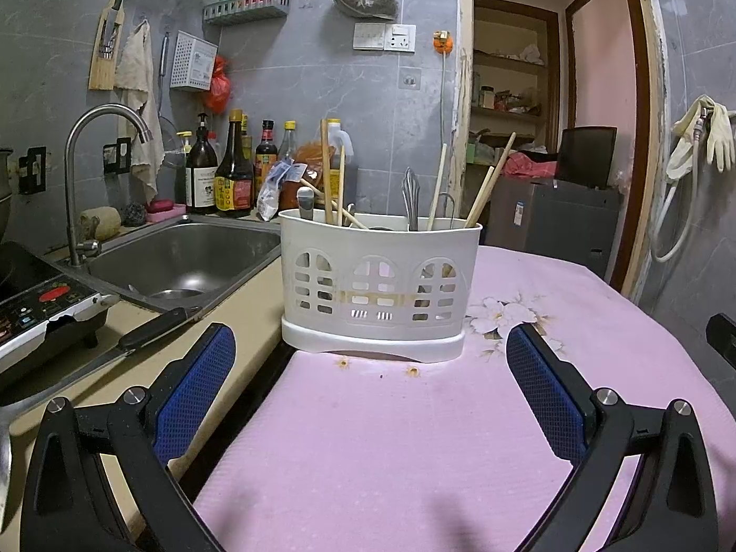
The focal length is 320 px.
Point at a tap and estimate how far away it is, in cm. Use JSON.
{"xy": [113, 108], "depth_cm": 36.5}
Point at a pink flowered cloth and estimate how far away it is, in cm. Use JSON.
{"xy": [361, 459], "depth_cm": 17.6}
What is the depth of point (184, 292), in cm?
56.3
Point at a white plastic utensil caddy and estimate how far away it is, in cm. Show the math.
Position in the image: (358, 291)
Edges: (283, 279), (468, 292)
Size in the image = √((468 − 283)² + (292 − 279)²) = 185 px
Physical size ≈ 17.2 cm
Depth = focal length × physical size ÷ size in the image = 320 × 17.2 ÷ 185 = 29.8 cm
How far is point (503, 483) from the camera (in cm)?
15.0
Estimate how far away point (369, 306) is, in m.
0.277
